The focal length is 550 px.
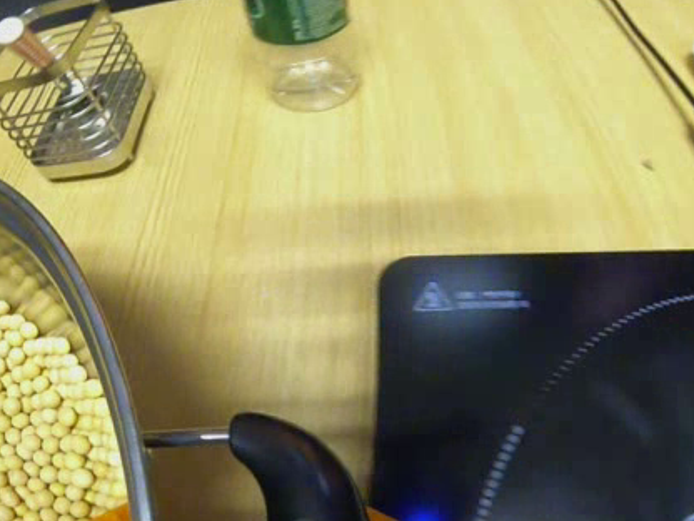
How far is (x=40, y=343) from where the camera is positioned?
0.166 metres

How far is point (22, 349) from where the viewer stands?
6.55 inches

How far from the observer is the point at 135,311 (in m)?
0.254

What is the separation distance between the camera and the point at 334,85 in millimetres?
319

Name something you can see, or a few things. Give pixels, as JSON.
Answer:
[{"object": "black cable", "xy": [676, 85]}, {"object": "black induction cooktop", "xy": [659, 411]}, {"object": "wooden table", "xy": [492, 144]}, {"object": "wire basket", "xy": [67, 85]}]

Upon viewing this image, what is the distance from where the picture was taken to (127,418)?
93 millimetres

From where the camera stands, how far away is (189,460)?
0.201 metres

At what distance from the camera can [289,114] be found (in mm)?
327

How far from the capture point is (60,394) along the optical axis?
15.7 cm
